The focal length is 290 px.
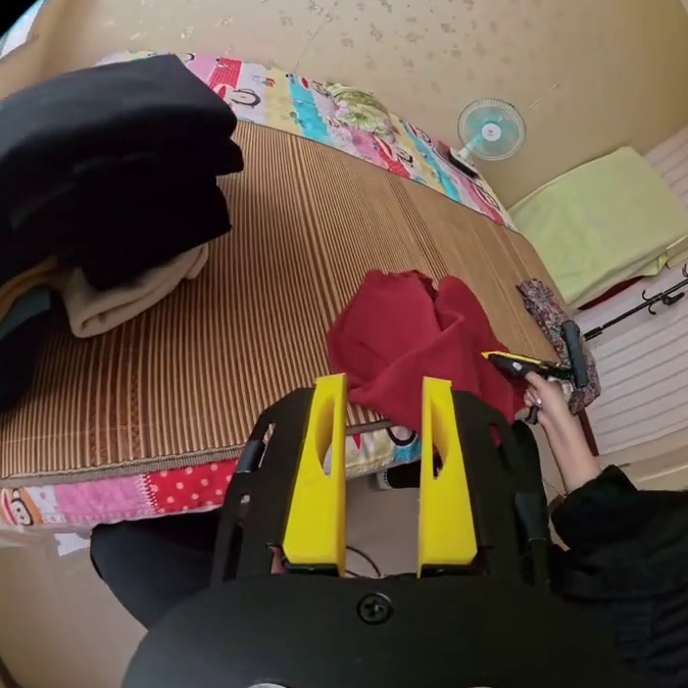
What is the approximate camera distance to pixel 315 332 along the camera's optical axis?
47.9 centimetres

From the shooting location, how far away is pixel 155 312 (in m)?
0.38

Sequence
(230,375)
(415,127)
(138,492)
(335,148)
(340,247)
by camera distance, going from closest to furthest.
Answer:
(138,492) → (230,375) → (340,247) → (335,148) → (415,127)

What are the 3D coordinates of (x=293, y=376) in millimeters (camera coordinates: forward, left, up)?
(422, 75, -46)

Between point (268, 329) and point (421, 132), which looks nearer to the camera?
point (268, 329)

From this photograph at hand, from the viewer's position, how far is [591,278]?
1.70m

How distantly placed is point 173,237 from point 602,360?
3.10 metres

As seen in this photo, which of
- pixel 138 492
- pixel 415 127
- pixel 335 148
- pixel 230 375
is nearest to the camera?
pixel 138 492

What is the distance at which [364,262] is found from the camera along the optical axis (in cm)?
62.7

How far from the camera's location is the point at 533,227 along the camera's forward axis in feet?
6.80

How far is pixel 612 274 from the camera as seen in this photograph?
1.57 m

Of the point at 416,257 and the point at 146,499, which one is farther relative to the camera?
the point at 416,257

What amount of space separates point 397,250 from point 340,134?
629 millimetres

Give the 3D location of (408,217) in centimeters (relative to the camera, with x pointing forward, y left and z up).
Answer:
(83.7, -18.8, 39.3)

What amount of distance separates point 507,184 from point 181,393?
2.54m

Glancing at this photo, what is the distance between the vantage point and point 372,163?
93.2 centimetres

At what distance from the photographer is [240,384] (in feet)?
1.26

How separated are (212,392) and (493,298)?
854 mm

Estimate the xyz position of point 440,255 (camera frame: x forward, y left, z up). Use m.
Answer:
(0.814, -0.280, 0.270)

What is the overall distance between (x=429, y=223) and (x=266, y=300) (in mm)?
664

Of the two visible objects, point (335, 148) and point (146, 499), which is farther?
point (335, 148)

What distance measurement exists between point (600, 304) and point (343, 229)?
2641mm

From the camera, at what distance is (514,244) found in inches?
49.11
